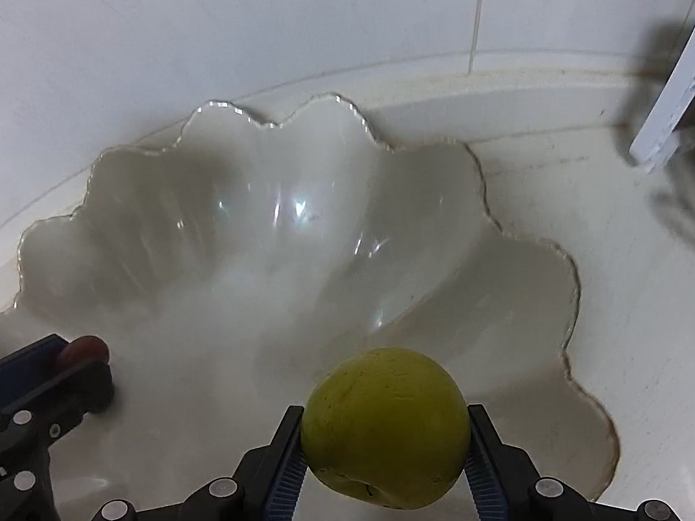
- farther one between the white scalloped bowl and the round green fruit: the white scalloped bowl
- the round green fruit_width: 4.4 centimetres
